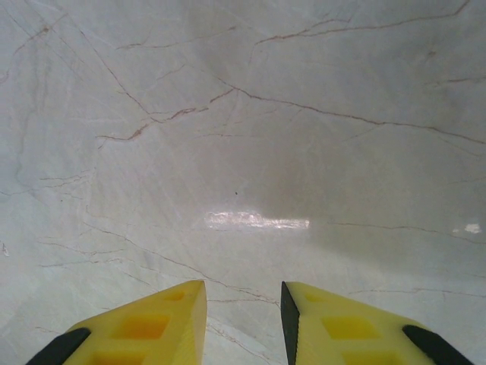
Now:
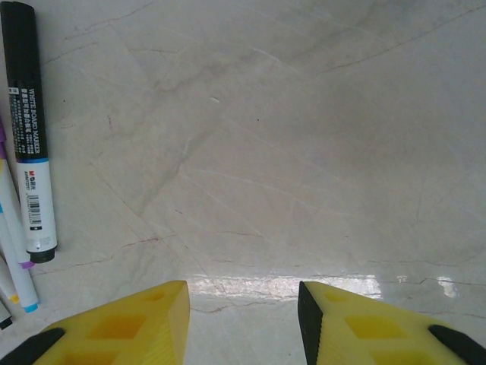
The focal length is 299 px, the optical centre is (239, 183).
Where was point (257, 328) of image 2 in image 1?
[189, 154]
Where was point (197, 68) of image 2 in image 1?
out of view
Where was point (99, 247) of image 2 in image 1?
out of view
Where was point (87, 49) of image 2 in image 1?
out of view
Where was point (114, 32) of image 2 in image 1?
out of view
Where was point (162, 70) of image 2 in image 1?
out of view
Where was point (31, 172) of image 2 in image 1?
out of view
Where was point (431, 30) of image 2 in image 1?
out of view
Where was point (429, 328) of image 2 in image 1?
on the gripper
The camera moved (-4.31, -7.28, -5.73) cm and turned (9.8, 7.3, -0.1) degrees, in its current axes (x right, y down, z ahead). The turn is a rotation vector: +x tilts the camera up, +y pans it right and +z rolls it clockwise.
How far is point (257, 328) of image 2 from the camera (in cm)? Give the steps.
Same point in image 1: (189, 154)
Lens distortion: small
Corrected for the turn = (189, 154) rotated by (-9.8, -7.3, 0.1) degrees = (149, 205)
Parallax in y = 205 - 328 = -123 px
Pixels from centre = 205 - 183 = 22 px
Depth = (focal length * move down - pixels from centre * move ahead) / parallax = (299 * (-7.28) - 22 * (-5.73)) / (-123) = (-2176.72 - (-126.06)) / (-123) = -2050.66 / (-123) = 16.7 cm
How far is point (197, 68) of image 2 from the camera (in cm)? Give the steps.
Same point in image 1: out of view, so can't triangulate
Depth: about 14.3 cm
